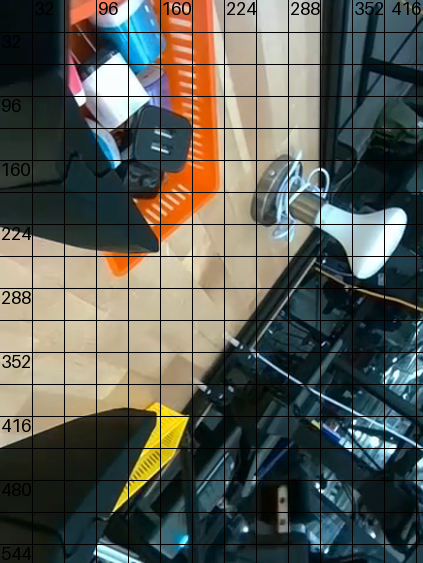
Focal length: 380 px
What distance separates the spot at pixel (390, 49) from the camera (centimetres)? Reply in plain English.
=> It's roughly 326.6 cm from the lens.
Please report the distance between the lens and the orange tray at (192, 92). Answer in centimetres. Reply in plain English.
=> Approximately 24.9 cm.
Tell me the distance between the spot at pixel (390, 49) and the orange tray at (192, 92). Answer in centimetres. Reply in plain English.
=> Best guess: 384.7 cm.
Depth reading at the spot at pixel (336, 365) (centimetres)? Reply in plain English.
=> 128.1 cm or so.
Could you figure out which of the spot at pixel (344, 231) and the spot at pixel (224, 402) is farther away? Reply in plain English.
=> The spot at pixel (224, 402) is further away.
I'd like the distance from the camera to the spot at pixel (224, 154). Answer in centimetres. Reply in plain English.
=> 39.9 cm.
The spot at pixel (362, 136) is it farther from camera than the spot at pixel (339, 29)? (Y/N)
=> Y
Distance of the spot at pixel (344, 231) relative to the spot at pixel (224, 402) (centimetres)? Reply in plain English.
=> It comes to 44.4 cm.
